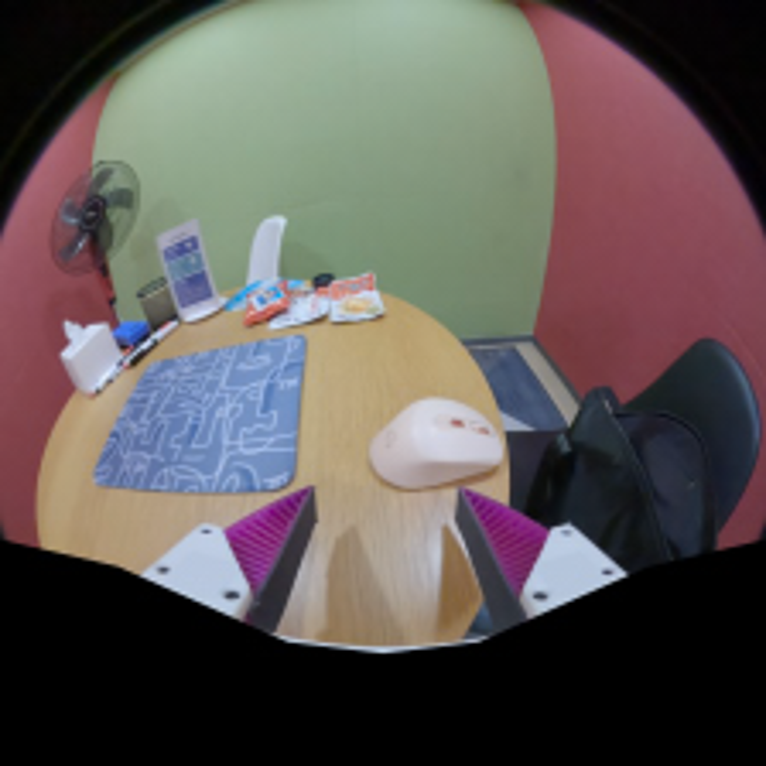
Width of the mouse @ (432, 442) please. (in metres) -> 0.067
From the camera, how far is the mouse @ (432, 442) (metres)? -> 0.225
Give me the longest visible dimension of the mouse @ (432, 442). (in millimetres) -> 106
